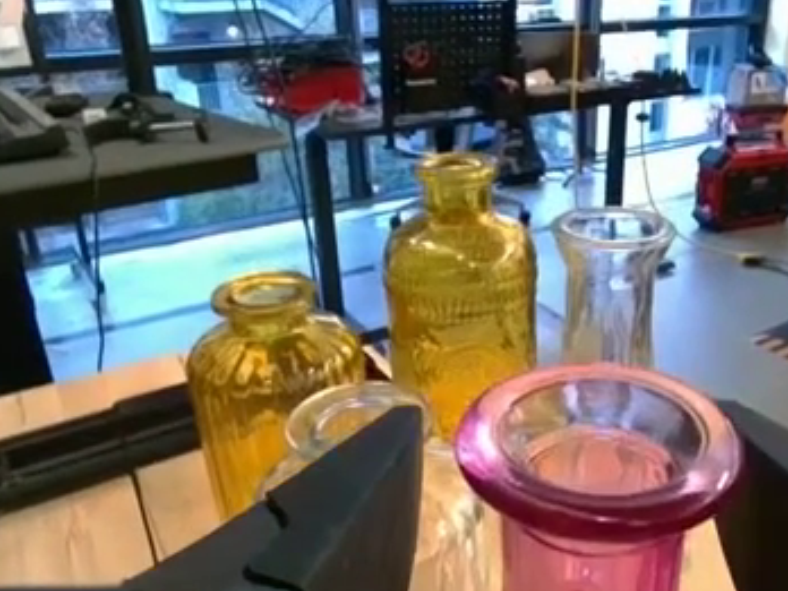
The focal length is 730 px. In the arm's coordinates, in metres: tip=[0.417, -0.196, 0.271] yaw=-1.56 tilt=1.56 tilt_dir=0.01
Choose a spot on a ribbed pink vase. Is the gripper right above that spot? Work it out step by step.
Ribbed pink vase: at (596, 444)
Where the gripper would land: (567, 433)
Offset right in the image ≈ 0.002 m
Offset up in the image ≈ -0.015 m
Image right, in the arm's axes = (cos(yaw), sin(yaw)) = (cos(-1.56), sin(-1.56)) = (0.011, -1.000)
Image up, in the arm's axes = (-sin(yaw), cos(yaw)) = (1.000, 0.011)
Move = offset right * image right + offset up * image up = 0.002 * (0.011, -1.000) + (-0.015) * (1.000, 0.011) = (-0.015, -0.002) m
New position = tip + move = (0.417, -0.196) + (-0.015, -0.002) = (0.402, -0.198) m
Distance to move = sqrt((-0.015)^2 + (-0.002)^2) = 0.015 m
Lined up (within 0.02 m)? 0.015 < 0.02, so yes
